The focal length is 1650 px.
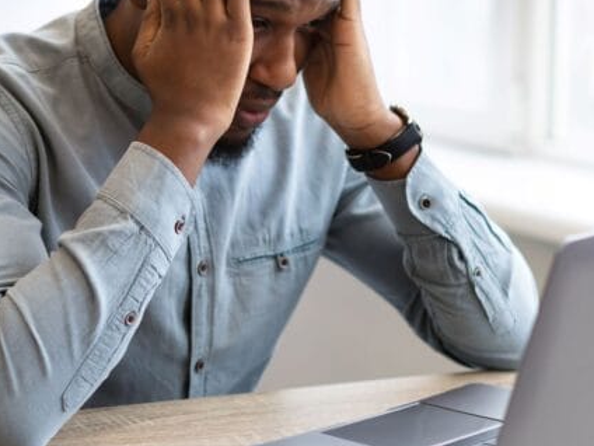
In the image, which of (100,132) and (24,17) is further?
(24,17)

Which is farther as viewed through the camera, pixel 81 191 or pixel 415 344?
pixel 415 344

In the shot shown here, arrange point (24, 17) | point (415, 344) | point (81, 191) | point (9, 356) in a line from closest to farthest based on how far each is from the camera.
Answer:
point (9, 356), point (81, 191), point (415, 344), point (24, 17)

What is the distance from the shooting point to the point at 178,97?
1597 millimetres

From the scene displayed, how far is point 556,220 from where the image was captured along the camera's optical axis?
8.02 feet

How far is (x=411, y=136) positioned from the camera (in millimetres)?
1798

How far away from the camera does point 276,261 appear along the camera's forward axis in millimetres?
1923

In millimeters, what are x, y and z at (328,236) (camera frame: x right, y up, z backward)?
(38, -16, -2028)

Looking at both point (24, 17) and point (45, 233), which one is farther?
point (24, 17)

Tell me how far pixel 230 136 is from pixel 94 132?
15cm

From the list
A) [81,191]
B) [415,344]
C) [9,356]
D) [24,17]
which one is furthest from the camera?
[24,17]

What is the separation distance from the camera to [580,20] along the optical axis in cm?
286

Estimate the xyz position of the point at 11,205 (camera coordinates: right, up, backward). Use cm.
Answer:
(-28, 2, -162)

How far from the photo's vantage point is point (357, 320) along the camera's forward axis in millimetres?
2978

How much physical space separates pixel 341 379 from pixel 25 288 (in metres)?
1.55

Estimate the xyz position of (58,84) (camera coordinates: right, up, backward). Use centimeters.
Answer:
(-26, 15, -179)

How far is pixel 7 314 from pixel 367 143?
496 millimetres

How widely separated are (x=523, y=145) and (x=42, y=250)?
1539 mm

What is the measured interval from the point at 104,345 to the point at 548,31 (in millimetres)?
1604

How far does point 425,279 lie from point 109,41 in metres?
0.44

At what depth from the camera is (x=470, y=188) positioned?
2.71 m

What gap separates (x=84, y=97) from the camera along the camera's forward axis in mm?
1791

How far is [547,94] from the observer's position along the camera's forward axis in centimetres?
295
